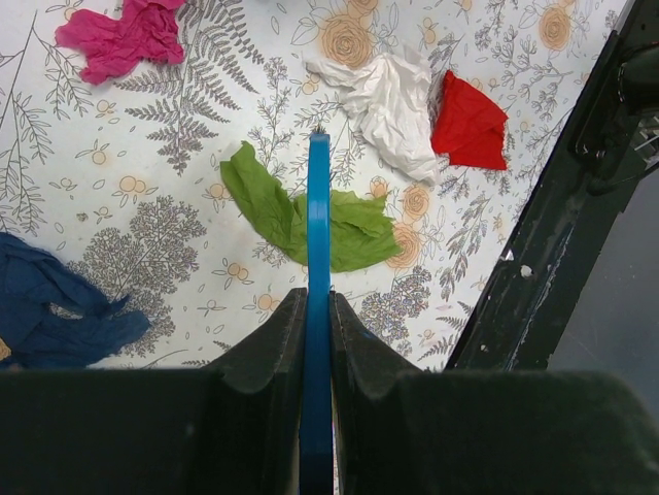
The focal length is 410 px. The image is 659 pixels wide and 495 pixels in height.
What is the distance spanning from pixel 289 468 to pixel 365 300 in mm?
278

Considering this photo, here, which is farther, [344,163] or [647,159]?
[647,159]

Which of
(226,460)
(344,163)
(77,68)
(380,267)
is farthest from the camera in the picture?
(380,267)

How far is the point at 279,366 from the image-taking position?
0.080m

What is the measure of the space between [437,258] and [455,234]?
29mm

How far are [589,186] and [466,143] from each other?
0.555ft

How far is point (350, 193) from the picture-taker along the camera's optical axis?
322 millimetres

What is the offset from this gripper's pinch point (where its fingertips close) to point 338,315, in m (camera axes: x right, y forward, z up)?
(0.006, -0.035, 0.000)

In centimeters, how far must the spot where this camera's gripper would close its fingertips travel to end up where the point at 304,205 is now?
16.6

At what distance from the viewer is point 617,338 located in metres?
0.486

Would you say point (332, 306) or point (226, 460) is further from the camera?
point (332, 306)

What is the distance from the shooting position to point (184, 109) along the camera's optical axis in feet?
0.928

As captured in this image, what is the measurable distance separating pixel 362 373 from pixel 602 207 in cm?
48.2

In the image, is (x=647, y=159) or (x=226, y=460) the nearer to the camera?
(x=226, y=460)

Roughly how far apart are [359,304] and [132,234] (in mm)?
191

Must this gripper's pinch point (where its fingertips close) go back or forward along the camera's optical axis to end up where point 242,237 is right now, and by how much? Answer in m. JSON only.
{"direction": "forward", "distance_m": 0.161}

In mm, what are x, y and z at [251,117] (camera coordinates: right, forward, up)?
(-52, 299, 99)

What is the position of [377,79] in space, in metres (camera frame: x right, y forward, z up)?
(0.042, 0.300, 0.127)

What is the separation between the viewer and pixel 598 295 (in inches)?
18.18

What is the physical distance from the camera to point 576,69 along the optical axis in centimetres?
40.0

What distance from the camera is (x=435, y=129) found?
0.340 meters

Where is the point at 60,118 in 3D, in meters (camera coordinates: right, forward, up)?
(-0.169, 0.258, 0.086)

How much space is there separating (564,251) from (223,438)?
0.475m

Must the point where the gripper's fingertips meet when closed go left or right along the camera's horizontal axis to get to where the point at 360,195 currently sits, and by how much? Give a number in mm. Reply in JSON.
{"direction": "right", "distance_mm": 34}

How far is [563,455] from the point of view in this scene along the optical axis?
30 millimetres

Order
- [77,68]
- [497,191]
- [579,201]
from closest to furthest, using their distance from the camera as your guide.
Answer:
1. [77,68]
2. [497,191]
3. [579,201]

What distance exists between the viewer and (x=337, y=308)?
12.0 centimetres
